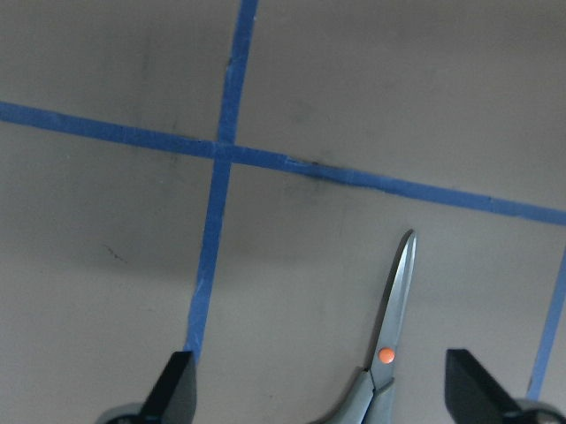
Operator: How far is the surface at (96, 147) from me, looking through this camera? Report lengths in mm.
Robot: approximately 229 mm
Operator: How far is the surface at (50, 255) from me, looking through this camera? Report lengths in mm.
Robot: approximately 232 mm
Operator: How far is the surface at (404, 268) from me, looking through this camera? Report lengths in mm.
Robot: approximately 259 mm
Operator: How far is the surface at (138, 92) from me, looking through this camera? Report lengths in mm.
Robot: approximately 228 mm
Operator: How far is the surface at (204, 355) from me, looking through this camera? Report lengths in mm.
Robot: approximately 251 mm
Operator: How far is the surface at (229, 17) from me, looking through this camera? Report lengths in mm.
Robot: approximately 229 mm
